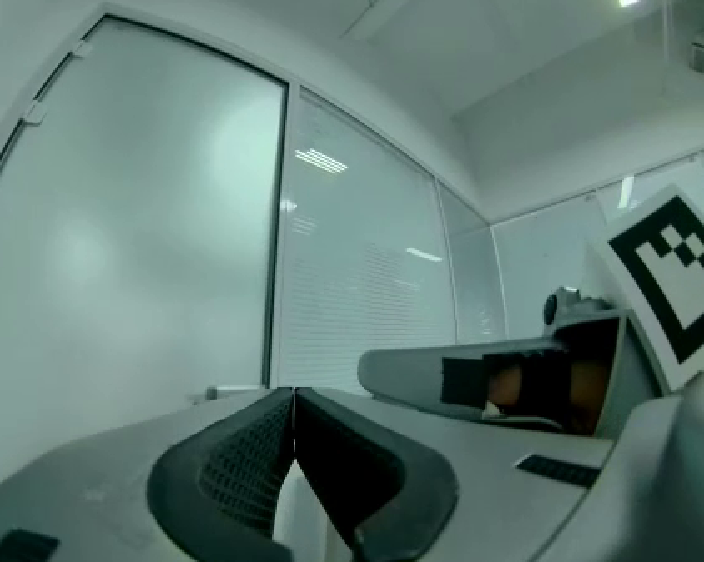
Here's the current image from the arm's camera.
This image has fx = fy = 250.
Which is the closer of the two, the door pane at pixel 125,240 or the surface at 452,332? The door pane at pixel 125,240.
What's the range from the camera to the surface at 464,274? 1.92 m.
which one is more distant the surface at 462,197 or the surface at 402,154 The surface at 462,197.
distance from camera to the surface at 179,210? 0.60 m.
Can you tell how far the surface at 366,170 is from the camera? 1.27 m.
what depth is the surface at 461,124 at 2.95 m.
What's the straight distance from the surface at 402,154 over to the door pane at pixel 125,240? 1.64 m.
